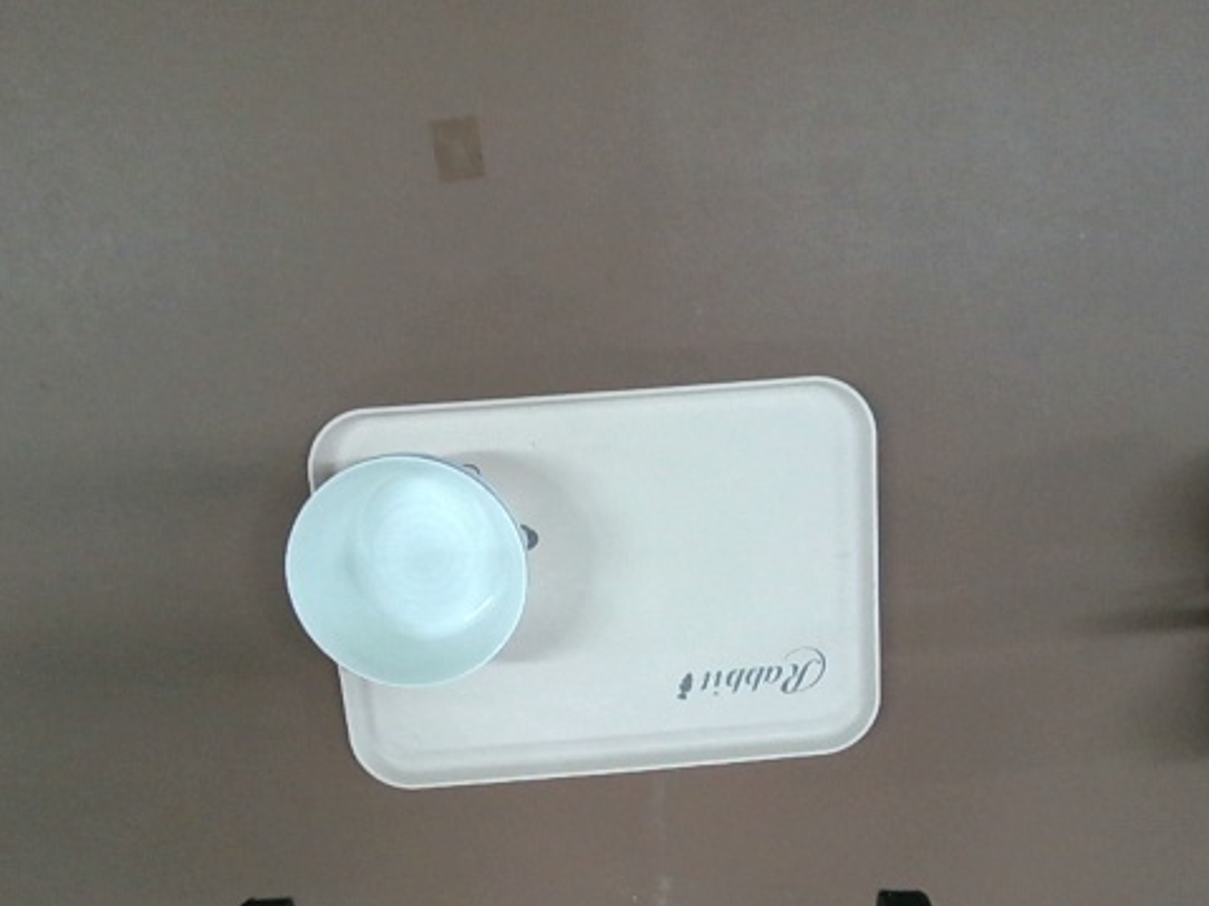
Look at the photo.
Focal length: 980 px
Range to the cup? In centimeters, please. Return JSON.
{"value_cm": 52.6}

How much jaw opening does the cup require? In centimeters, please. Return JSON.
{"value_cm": 11.8}

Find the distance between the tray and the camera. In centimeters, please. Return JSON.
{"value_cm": 55.0}

